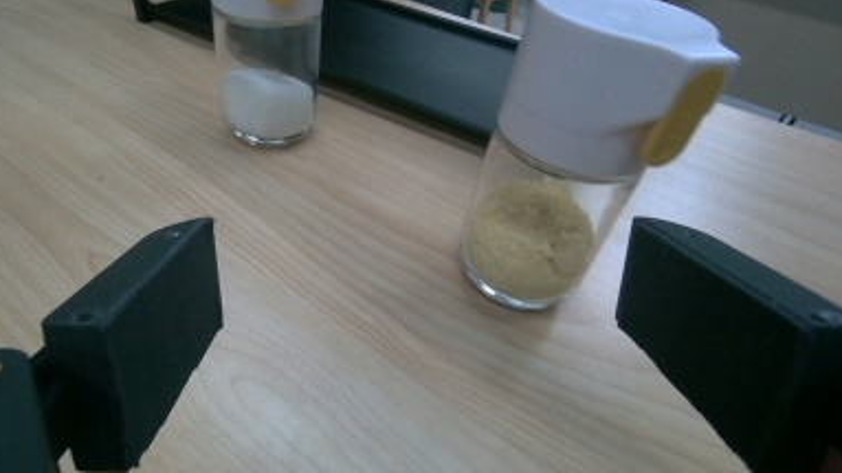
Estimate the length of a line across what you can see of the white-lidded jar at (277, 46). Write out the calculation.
Physical size: about 5.7 cm
Edge pixels: (216, 46), (319, 46)
Size in the image = 319 - 216 = 103 px
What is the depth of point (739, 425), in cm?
7.0
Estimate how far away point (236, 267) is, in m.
0.223
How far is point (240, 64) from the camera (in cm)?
26.2
